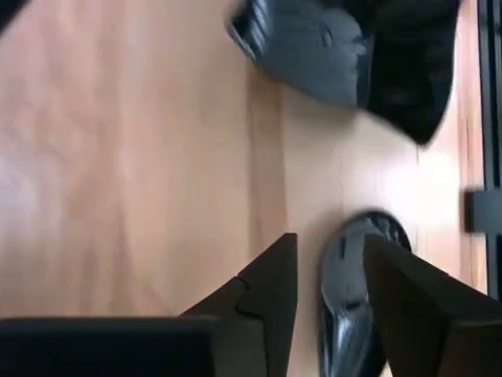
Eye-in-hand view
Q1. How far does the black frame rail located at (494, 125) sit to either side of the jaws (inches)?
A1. right 4.1 in

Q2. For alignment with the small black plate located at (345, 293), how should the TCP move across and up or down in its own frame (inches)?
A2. right 0.3 in, down 1.5 in

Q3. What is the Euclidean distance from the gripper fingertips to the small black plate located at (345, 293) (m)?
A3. 0.048 m

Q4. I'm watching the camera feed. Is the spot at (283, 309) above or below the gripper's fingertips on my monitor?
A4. below

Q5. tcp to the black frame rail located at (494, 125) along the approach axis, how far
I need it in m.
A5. 0.108 m

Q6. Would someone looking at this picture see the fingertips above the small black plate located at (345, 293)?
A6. yes

